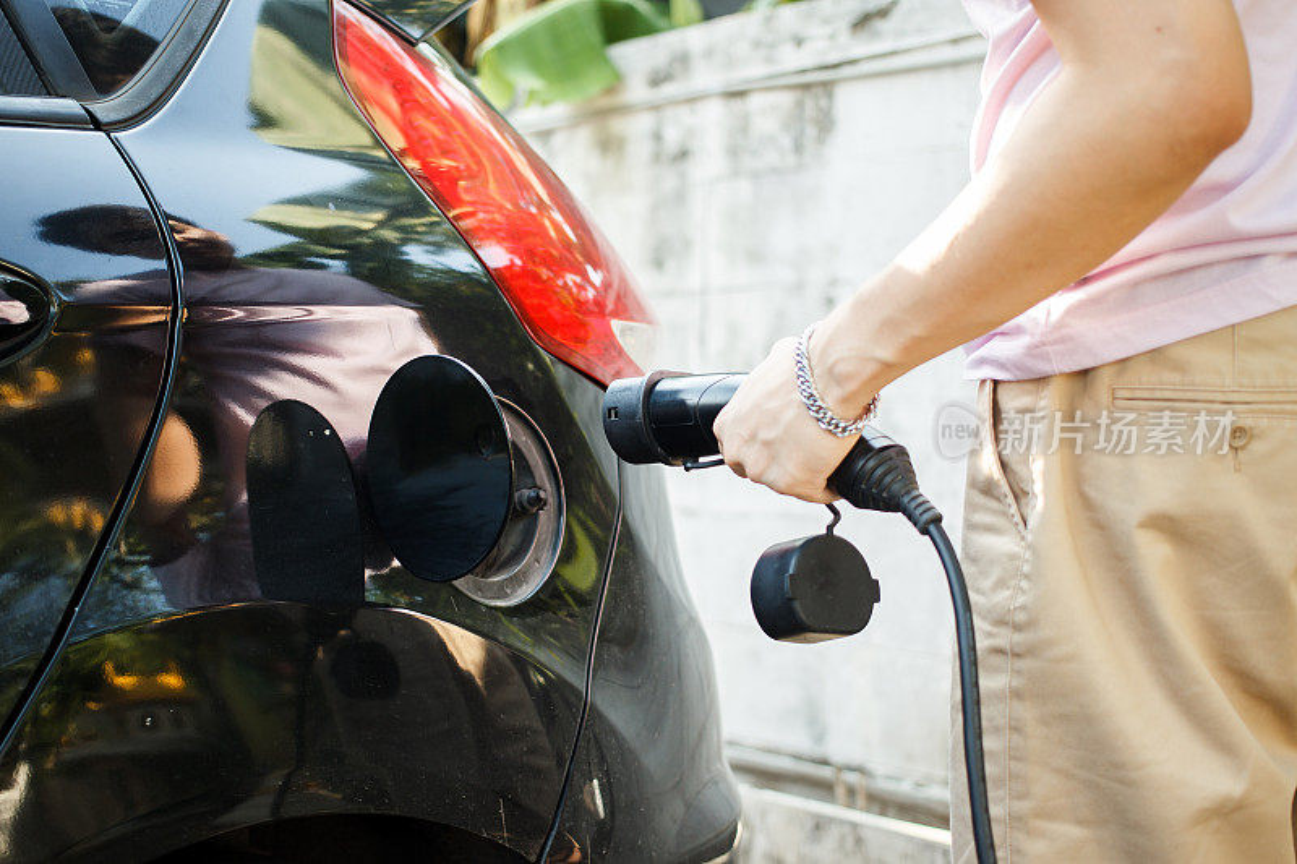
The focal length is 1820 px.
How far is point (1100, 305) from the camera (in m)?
1.078
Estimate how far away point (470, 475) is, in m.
1.164
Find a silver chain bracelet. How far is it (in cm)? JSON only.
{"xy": [819, 402], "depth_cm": 107.0}
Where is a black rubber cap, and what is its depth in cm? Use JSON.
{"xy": [813, 590], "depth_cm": 110.5}
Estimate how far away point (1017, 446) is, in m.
1.110
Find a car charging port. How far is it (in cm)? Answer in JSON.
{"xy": [522, 521], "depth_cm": 121.1}
